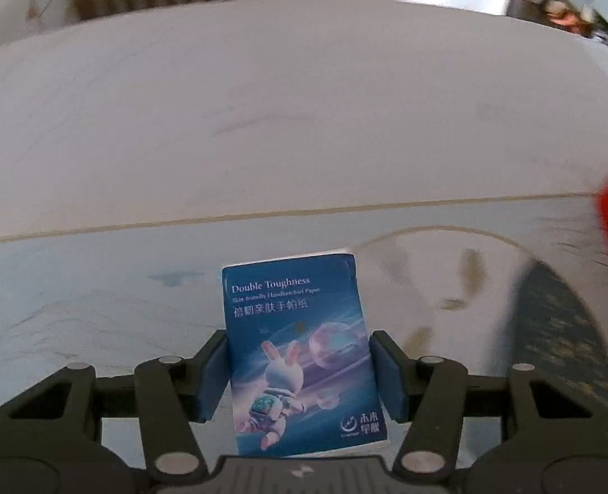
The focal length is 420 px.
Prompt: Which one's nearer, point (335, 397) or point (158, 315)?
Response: point (335, 397)

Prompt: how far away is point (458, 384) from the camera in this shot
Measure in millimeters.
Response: 85 millimetres

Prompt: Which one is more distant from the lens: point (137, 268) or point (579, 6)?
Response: point (579, 6)

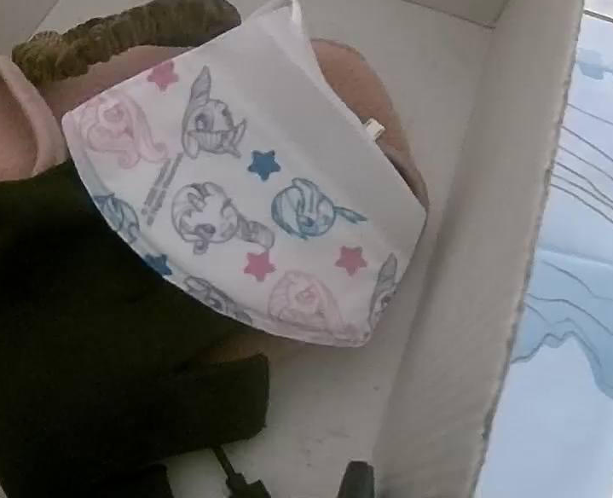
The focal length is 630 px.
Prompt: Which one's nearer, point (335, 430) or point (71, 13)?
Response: point (335, 430)

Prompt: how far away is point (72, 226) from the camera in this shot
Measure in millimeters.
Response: 163 millimetres

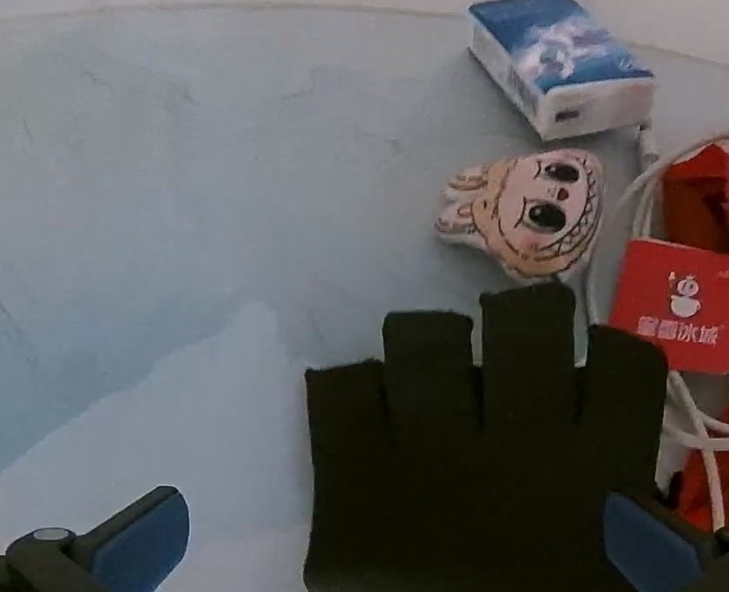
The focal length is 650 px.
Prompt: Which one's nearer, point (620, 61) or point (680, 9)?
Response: point (620, 61)

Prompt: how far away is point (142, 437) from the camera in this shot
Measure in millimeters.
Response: 185 millimetres

